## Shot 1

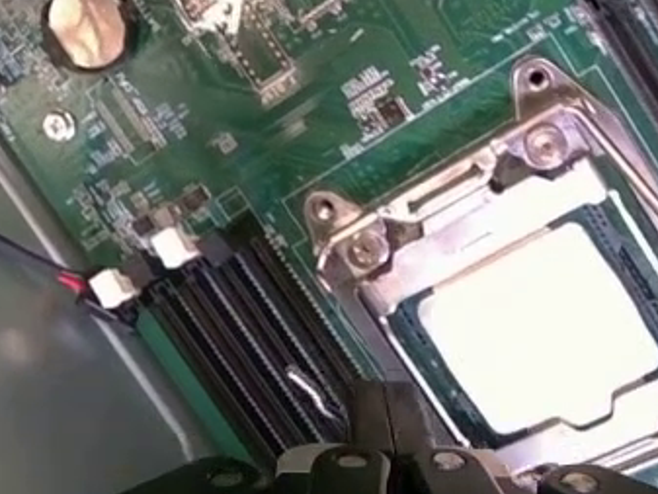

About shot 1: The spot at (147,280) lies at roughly 17.8 cm from the camera.
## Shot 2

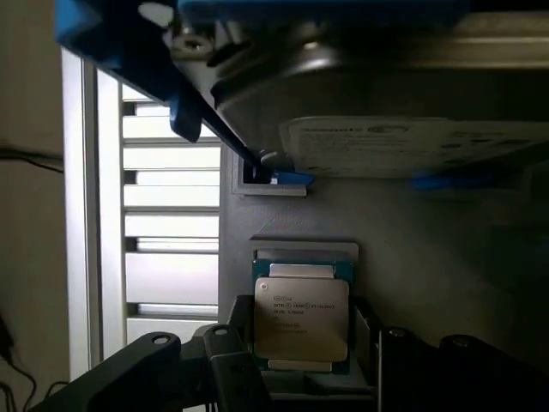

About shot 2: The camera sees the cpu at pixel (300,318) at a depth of 14.3 cm.
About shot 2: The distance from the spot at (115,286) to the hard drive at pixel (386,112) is 19.4 cm.
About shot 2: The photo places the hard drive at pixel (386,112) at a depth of 5.8 cm.
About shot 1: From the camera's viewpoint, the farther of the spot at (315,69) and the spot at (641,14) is the spot at (315,69).
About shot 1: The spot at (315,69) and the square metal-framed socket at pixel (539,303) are 7.2 cm apart.
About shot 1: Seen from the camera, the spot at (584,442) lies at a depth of 17.8 cm.
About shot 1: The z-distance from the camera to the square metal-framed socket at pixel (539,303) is 16.9 cm.
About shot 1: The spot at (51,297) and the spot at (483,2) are 12.2 cm apart.
